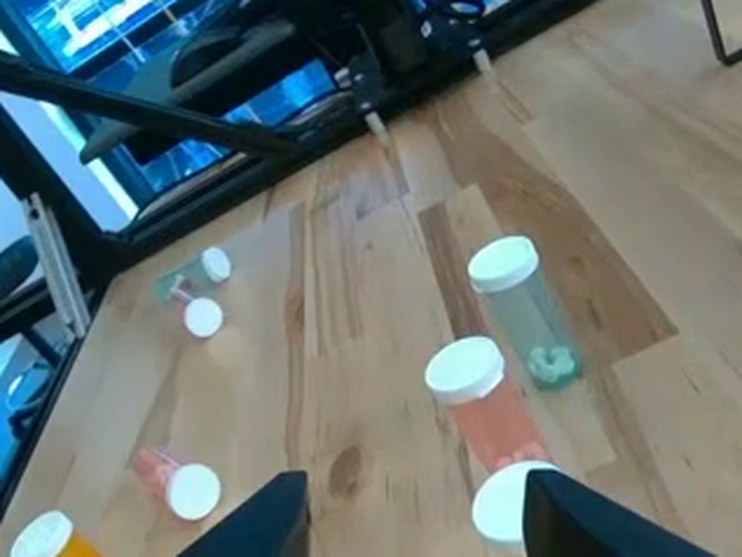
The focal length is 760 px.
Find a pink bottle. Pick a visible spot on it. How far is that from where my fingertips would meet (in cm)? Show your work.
Where the fingertips would meet: pixel (431, 499), depth ≈ 10.9 cm
Pink bottle: pixel (469, 384), depth ≈ 24.1 cm
Forward = object depth − fingertip depth = 24.1 − 10.9 = 13.2 cm
Right of the fingertips ≈ 2.5 cm
Down from the fingertips ≈ -1.4 cm
Total distance = √(forward² + right² + down²) = √(13.2² + 2.5² + (-1.4)²) = 13.5 cm
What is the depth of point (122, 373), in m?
0.557
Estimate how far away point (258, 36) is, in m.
0.985
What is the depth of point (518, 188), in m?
0.460
